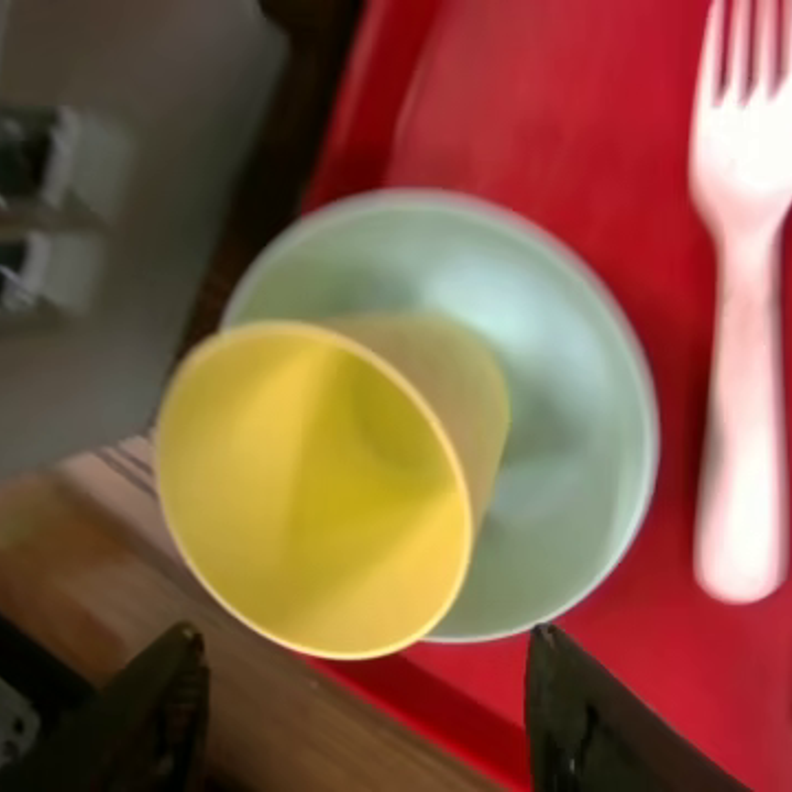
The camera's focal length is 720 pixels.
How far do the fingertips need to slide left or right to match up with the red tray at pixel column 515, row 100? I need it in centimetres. 4.1 cm to the right, approximately.
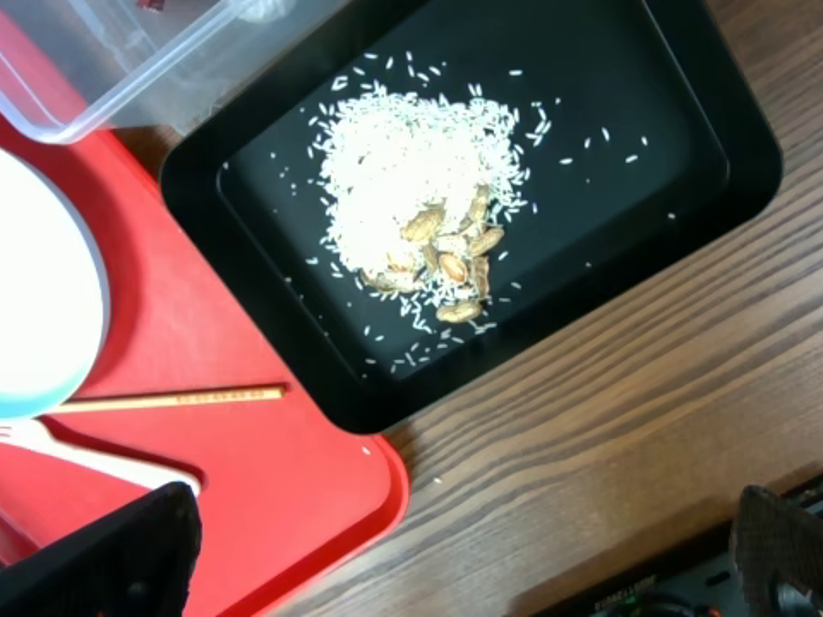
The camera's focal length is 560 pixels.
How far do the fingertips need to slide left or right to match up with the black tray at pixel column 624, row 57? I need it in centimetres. 8.0 cm to the right, approximately.
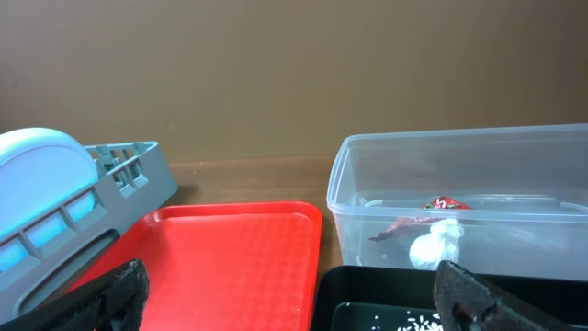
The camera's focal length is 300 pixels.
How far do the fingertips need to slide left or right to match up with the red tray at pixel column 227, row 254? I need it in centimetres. 8.6 cm to the left, approximately.
